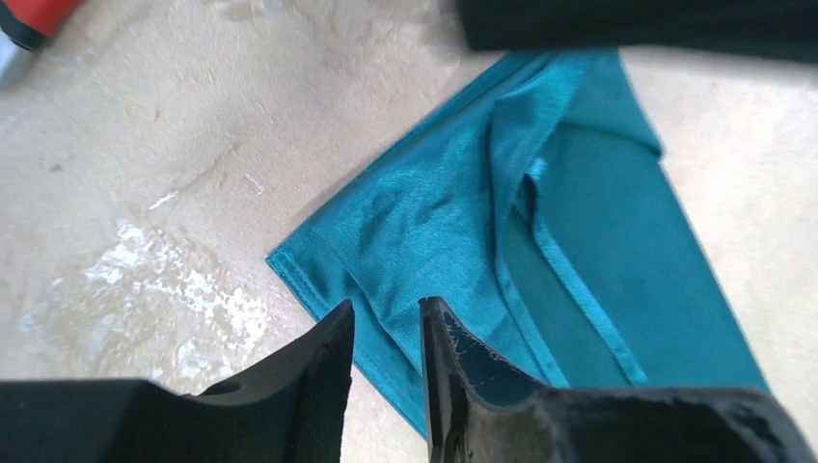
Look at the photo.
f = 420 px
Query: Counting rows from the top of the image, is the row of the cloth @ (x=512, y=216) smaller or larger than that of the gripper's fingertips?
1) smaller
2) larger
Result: 1
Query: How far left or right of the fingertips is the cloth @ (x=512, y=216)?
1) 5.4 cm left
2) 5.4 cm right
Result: 2
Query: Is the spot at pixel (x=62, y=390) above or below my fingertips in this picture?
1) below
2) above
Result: 1
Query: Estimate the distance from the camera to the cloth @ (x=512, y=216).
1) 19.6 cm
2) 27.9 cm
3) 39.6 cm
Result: 1
